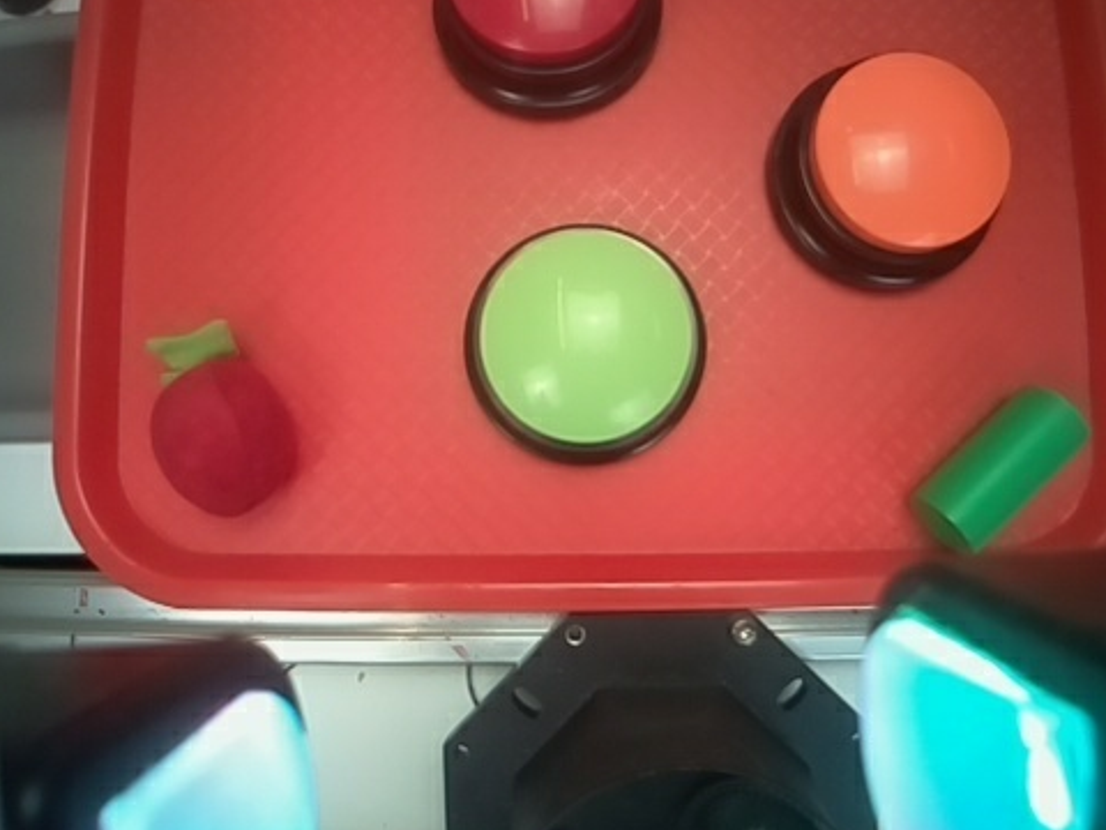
Check whether the width of the orange button at pixel 890,171 is under 10 centimeters.
A. Yes
B. No
-> A. Yes
Please estimate how far the strawberry toy at pixel 222,429 lies from the orange button at pixel 890,171.
A. 44.4 centimeters
B. 23.9 centimeters
-> B. 23.9 centimeters
Wider than 10 centimeters? I mean the strawberry toy at pixel 222,429.
A. No
B. Yes
-> A. No
Say which is more distant from the camera: the strawberry toy at pixel 222,429 or the red tray at pixel 358,190.
A. the red tray
B. the strawberry toy
-> A. the red tray
How long is the green cylinder at pixel 1003,466 in reality?
A. 6.6 centimeters
B. 4.5 centimeters
-> A. 6.6 centimeters
I want to know how far the orange button at pixel 890,171 is from the camera.
A. 25.5 centimeters
B. 55.9 centimeters
-> A. 25.5 centimeters
Can you estimate how wide the pale green button at pixel 586,340 actually is?
A. 36.3 centimeters
B. 13.3 centimeters
C. 22.0 centimeters
D. 8.1 centimeters
-> D. 8.1 centimeters
What's the depth of the pale green button at pixel 586,340 in this frame?
A. 8.0 centimeters
B. 25.7 centimeters
C. 14.3 centimeters
D. 4.5 centimeters
-> B. 25.7 centimeters
